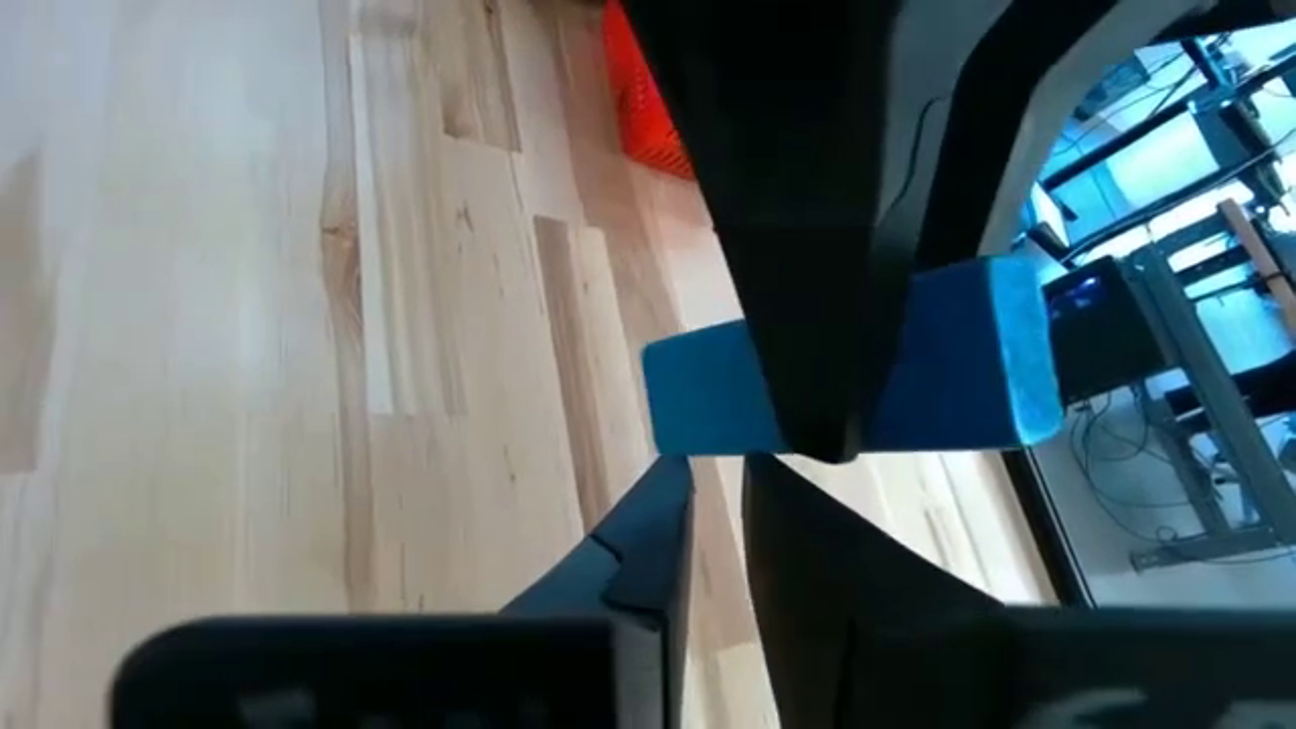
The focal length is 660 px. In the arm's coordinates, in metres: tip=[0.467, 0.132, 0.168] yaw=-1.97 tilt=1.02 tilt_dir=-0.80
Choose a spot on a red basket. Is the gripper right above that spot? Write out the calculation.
Red basket: pixel (651, 140)
Where the gripper would land: (723, 478)
Offset right in the picture ≈ 0.079 m (measured in the arm's xy plane; from this camera angle, the point appears left of the landing spot)
Offset up in the picture ≈ 0.287 m
Picture right, in the arm's axes = (cos(yaw), sin(yaw)) = (cos(-1.97), sin(-1.97)) = (-0.389, -0.921)
Picture up, in the arm's axes = (-sin(yaw), cos(yaw)) = (0.921, -0.389)
Move = offset right × picture right + offset up × picture up = 0.079 × (-0.389, -0.921) + 0.287 × (0.921, -0.389) = (0.234, -0.184) m
New position = tip + move = (0.467, 0.132) + (0.234, -0.184) = (0.701, -0.052) m
Length of the move = √(0.234² + (-0.184)²) = 0.298 m
Lined up (within 0.02 m)? 0.298 ≥ 0.02, so no
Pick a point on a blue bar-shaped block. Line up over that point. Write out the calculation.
Blue bar-shaped block: pixel (968, 397)
Where the gripper would land: (723, 478)
Offset right in the picture ≈ 0.018 m
Offset up in the picture ≈ 0.004 m
Picture right, in the arm's axes = (cos(yaw), sin(yaw)) = (cos(-1.97), sin(-1.97)) = (-0.389, -0.921)
Picture up, in the arm's axes = (-sin(yaw), cos(yaw)) = (0.921, -0.389)
Move = offset right × picture right + offset up × picture up = 0.018 × (-0.389, -0.921) + 0.004 × (0.921, -0.389) = (-0.003, -0.018) m
New position = tip + move = (0.467, 0.132) + (-0.003, -0.018) = (0.464, 0.114) m
Length of the move = √((-0.003)² + (-0.018)²) = 0.018 m
Lined up before the move (within 0.02 m)? 0.018 < 0.02, so yes
